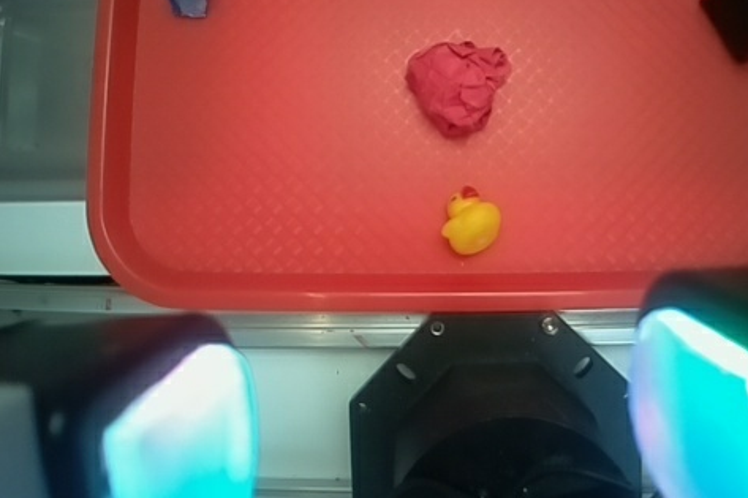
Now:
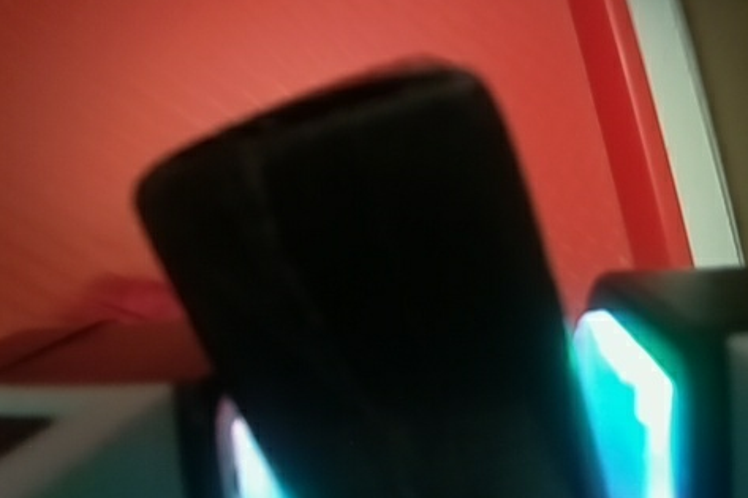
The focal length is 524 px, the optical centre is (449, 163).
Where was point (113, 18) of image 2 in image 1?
out of view
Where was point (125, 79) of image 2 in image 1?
out of view
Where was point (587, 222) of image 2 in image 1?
[747, 99]
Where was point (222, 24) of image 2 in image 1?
out of view
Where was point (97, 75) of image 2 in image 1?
out of view
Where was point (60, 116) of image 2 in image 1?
out of view
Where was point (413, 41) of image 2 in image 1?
out of view
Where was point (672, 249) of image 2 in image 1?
out of view
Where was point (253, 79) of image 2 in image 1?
out of view
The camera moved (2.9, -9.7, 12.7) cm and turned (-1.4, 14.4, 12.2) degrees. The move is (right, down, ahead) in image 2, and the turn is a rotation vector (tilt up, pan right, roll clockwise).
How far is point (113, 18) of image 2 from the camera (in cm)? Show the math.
Match in image 1: out of view, so can't triangulate
Depth ≈ 16.8 cm
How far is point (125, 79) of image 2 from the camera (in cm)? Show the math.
Match in image 1: out of view, so can't triangulate
Depth ≈ 16.9 cm
